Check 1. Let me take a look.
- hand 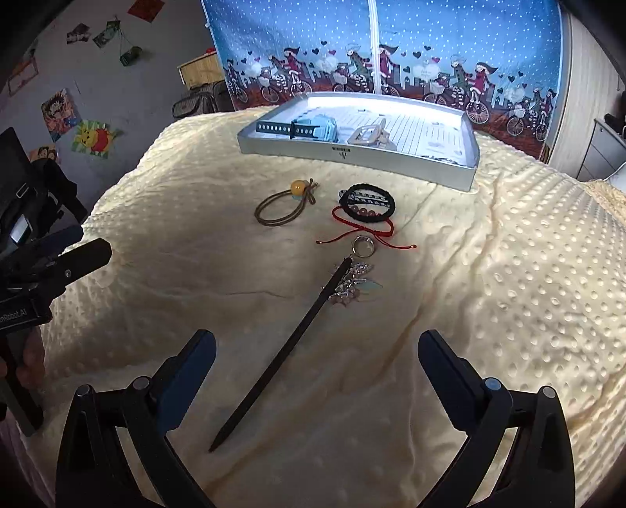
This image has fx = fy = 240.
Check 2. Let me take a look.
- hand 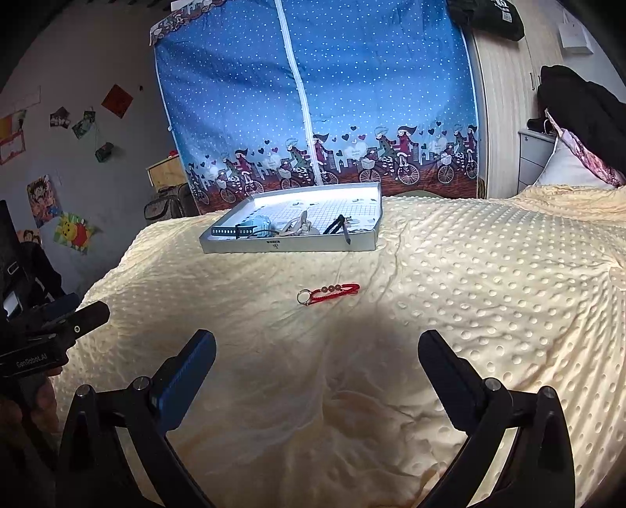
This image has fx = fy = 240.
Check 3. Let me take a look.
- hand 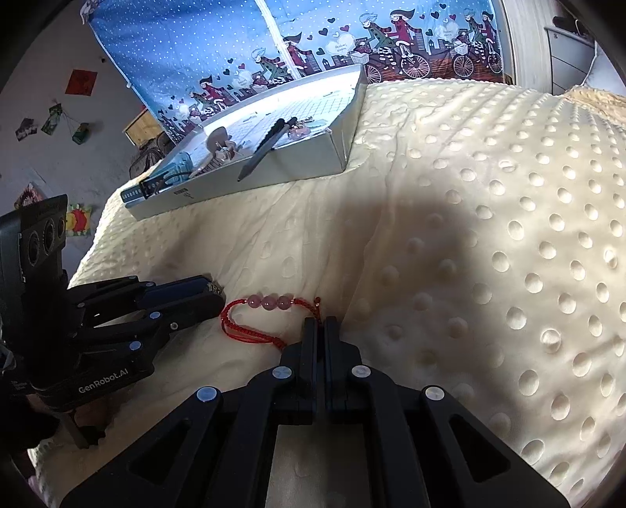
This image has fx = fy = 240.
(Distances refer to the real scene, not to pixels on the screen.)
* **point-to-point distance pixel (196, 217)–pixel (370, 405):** 215 millimetres
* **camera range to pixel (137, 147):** 1174 millimetres
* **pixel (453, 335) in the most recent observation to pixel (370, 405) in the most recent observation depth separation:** 25 millimetres
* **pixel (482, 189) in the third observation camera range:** 112 millimetres
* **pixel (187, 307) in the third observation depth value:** 129 millimetres
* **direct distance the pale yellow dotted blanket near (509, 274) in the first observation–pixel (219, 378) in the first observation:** 267 millimetres
